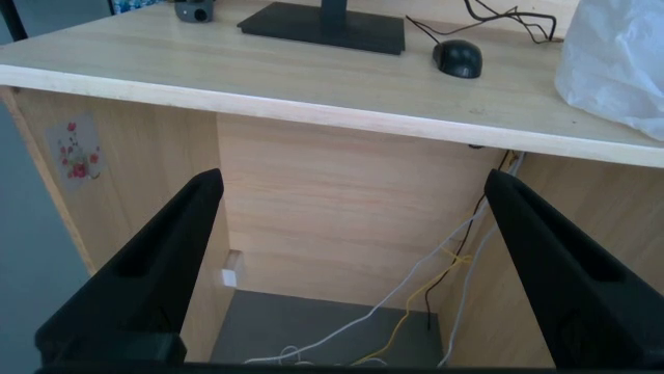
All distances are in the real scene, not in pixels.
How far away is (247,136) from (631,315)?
0.800 meters

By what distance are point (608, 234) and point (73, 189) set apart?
796mm

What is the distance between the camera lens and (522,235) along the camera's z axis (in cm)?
10.6

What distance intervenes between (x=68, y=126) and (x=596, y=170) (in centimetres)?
79.1

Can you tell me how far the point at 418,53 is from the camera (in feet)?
1.493

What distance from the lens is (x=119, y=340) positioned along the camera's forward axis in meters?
0.064

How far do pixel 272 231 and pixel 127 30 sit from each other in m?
0.675

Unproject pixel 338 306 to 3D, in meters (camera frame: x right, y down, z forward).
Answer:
(0.041, 0.384, 1.159)

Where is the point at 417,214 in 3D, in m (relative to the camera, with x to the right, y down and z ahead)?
(0.249, 0.054, 0.926)

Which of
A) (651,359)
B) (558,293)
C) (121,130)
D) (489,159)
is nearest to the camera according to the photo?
(651,359)

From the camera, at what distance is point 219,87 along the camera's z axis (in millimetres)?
295

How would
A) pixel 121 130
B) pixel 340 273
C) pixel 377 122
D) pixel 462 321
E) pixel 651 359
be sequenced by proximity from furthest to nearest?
pixel 340 273 > pixel 462 321 > pixel 121 130 > pixel 377 122 > pixel 651 359

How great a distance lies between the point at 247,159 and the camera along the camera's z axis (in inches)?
33.55

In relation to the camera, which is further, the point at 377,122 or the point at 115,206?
the point at 115,206

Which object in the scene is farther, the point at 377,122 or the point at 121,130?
the point at 121,130

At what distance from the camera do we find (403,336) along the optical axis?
1.101m

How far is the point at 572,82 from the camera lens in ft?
1.131

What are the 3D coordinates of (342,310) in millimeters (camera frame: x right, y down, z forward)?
(55, 392, 1151)

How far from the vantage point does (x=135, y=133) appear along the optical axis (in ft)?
1.719

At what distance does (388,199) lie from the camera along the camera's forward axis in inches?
35.53

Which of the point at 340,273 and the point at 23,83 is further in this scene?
the point at 340,273

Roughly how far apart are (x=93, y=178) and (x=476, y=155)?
763mm

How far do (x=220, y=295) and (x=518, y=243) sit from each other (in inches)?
42.17
